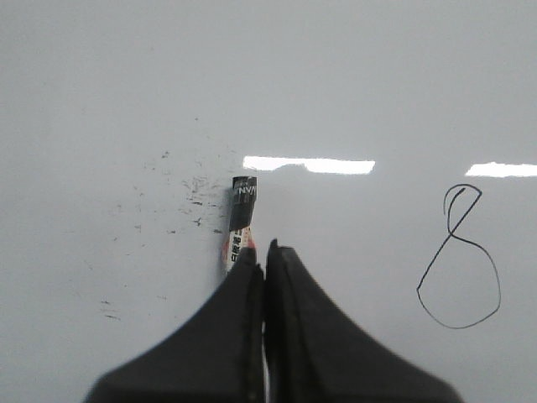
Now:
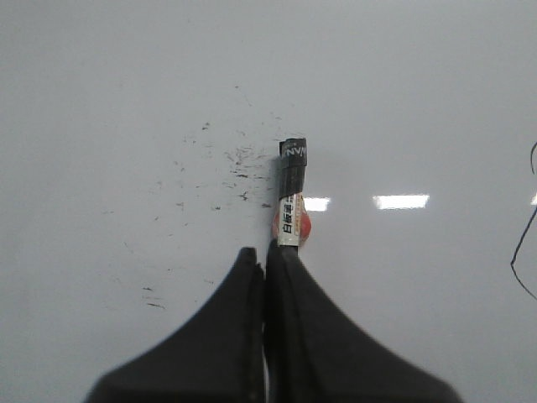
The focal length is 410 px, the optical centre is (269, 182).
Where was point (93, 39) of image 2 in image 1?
[56, 61]
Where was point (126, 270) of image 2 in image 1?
[84, 284]
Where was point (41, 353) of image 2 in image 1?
[3, 355]
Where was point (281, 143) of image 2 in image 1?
[234, 178]
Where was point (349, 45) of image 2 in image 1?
[302, 89]
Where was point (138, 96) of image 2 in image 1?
[100, 121]
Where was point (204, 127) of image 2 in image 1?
[163, 155]
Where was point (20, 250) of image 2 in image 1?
out of view
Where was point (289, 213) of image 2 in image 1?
[237, 245]
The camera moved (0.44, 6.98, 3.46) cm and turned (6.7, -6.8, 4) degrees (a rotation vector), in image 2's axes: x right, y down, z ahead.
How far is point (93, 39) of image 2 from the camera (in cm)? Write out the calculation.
In image 1: (56, 61)
Lens distortion: small
Without the rotation = (56, 61) rotated by (-6.7, 6.8, -4) degrees = (113, 129)
Disparity in y = 129 − 39 = 90 px
Pixels from centre = 129 − 182 = -53 px
Depth = (focal length × move down − pixels from centre × move ahead) / disparity = (410 × 6.98 − (-53) × 3.46) / 90 = (2861.8 − (-183.38)) / 90 = 3045.18 / 90 = 33.8 cm
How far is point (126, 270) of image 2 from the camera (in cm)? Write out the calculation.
In image 1: (84, 284)
Lens distortion: small
Without the rotation = (84, 284) rotated by (-6.7, 6.8, -4) degrees = (143, 342)
Disparity in y = 342 − 270 = 72 px
Pixels from centre = 342 − 182 = 160 px
Depth = (focal length × move down − pixels from centre × move ahead) / disparity = (410 × 6.98 − 160 × 3.46) / 72 = (2861.8 − 553.6) / 72 = 2308.2 / 72 = 32.1 cm
